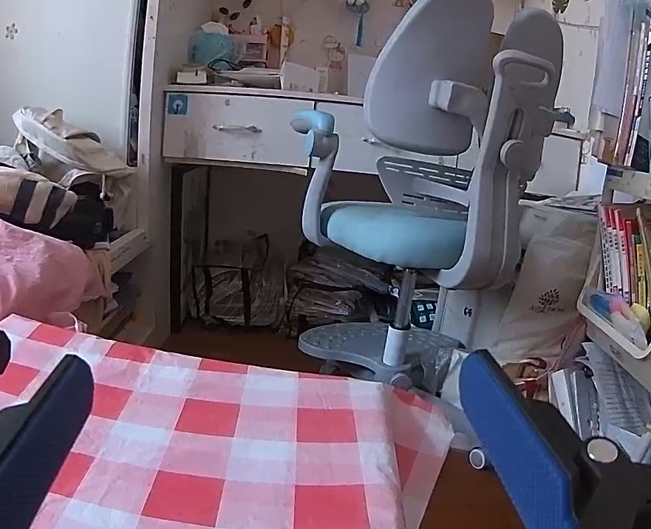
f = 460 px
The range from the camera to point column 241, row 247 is 166.0 centimetres.
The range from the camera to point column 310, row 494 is 33.2 centimetres.
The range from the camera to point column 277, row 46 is 152.3 centimetres.
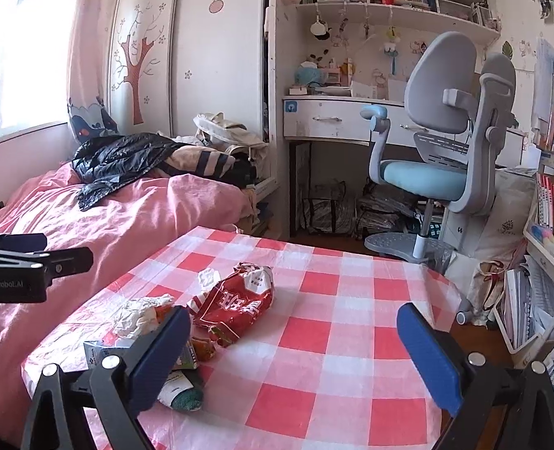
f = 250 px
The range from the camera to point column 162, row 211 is 59.4 centimetres.
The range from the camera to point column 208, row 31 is 103.3 centimetres.
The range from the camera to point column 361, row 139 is 105.6 centimetres.
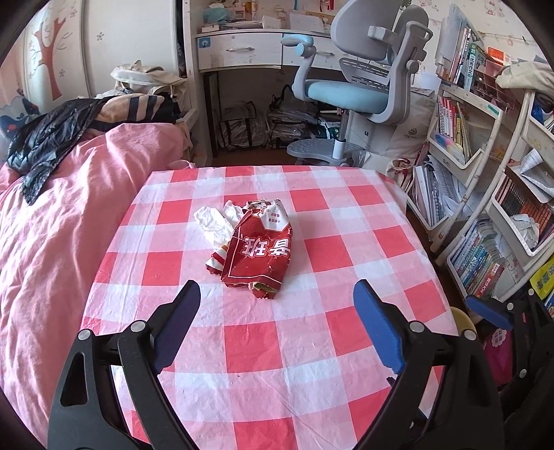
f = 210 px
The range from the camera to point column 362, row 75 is 52.8 centimetres.
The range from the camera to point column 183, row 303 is 9.0 centimetres.
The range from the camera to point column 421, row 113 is 63.8 centimetres.
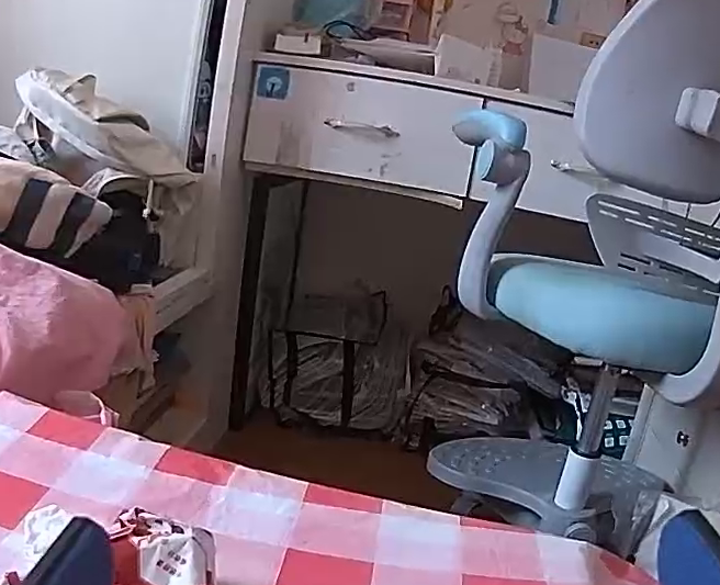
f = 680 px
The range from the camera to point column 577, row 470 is 91.9 centimetres.
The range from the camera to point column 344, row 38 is 121.1 centimetres.
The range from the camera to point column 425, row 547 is 42.6 centimetres.
